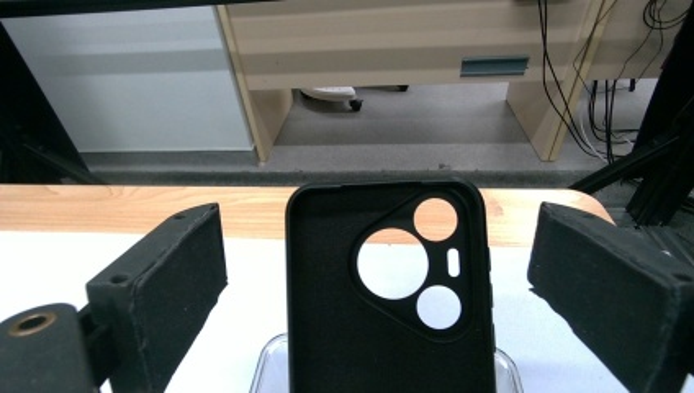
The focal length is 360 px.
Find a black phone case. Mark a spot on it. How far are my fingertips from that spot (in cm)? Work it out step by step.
Where the fingertips would meet: pixel (374, 217), depth ≈ 11.2 cm
Black phone case: pixel (365, 347), depth ≈ 14.0 cm
Ahead = object depth - fingertip depth = 14.0 - 11.2 = 2.8 cm
Right of the fingertips ≈ -0.1 cm
Down from the fingertips ≈ 5.3 cm
Total distance = sqrt(ahead^2 + right^2 + down^2) = sqrt(2.8^2 + (-0.1)^2 + 5.3^2) = 6.0 cm
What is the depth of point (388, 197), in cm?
14.3
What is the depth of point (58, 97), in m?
1.416
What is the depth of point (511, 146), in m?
1.506
